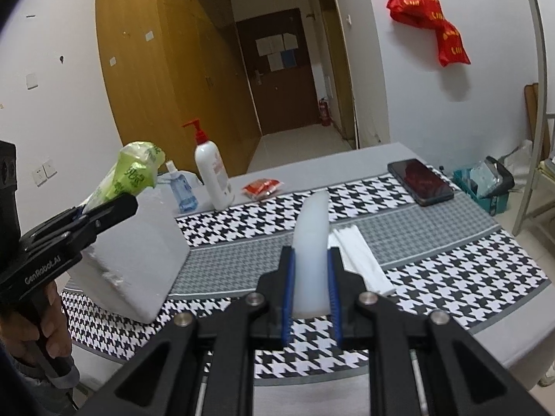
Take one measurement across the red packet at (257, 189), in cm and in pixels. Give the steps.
Actual size ~ 7.8 cm
Endpoints: (246, 195), (277, 179)
Apparent size = sqrt((277 - 246)**2 + (195 - 179)**2) = 35 px
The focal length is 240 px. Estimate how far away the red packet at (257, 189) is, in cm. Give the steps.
Depth = focal length * actual size / apparent size = 240 * 7.8 / 35 = 53.5 cm
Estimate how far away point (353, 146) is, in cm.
272.5
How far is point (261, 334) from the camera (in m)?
0.06
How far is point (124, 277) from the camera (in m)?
0.22
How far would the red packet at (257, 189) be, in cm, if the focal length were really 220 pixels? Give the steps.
Depth = focal length * actual size / apparent size = 220 * 7.8 / 35 = 49.0 cm
